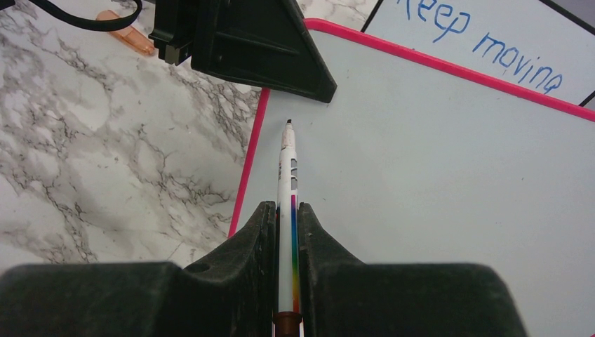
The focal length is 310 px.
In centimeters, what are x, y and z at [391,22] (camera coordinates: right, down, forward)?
(12.3, -19.7, 40.1)

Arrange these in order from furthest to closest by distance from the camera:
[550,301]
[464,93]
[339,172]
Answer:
1. [550,301]
2. [339,172]
3. [464,93]

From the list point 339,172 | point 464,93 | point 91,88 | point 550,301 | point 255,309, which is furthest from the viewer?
point 91,88

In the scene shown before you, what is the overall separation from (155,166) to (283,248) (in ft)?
1.03

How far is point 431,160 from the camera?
0.22 metres

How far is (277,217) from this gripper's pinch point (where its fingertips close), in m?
0.01

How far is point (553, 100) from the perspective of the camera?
196 mm

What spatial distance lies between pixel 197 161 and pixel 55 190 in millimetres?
159

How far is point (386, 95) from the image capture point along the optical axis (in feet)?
0.65

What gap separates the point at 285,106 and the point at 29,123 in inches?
13.73

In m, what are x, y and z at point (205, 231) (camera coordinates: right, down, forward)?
(-0.114, 0.074, 0.369)

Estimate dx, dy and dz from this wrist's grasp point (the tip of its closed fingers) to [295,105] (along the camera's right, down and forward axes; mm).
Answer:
(2, -63, 57)

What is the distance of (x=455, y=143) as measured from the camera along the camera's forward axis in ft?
0.71

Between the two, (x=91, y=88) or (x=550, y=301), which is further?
(x=91, y=88)

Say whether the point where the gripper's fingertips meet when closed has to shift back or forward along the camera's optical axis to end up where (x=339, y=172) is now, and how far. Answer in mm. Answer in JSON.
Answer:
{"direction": "forward", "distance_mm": 84}

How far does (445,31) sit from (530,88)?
0.13 metres

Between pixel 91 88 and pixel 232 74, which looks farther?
pixel 91 88

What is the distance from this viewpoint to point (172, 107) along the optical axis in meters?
0.41

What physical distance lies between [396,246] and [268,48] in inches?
7.89

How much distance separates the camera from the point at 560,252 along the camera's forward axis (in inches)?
10.60

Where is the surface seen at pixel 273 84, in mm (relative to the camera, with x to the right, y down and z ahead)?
(-16, -52, 184)

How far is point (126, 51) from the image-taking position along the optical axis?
1.362 ft

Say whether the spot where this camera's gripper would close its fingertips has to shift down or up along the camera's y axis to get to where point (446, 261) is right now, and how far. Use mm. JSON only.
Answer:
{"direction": "down", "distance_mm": 66}

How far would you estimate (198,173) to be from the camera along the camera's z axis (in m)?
0.39

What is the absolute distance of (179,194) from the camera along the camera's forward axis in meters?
0.38

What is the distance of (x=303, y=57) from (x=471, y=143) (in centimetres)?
13.4

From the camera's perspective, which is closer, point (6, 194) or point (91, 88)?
point (6, 194)
